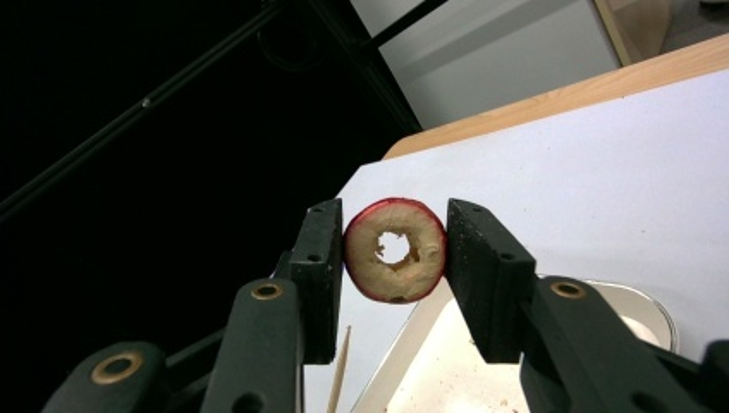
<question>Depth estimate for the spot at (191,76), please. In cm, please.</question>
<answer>About 102.2 cm</answer>
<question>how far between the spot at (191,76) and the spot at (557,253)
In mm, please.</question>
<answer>About 1055 mm</answer>
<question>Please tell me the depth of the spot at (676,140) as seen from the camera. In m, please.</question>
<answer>About 0.252 m</answer>
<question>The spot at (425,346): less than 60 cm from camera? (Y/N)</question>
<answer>Y</answer>
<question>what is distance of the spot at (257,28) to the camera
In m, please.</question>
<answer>About 1.103 m</answer>
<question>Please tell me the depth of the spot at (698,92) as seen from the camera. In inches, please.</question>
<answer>About 10.7 in</answer>
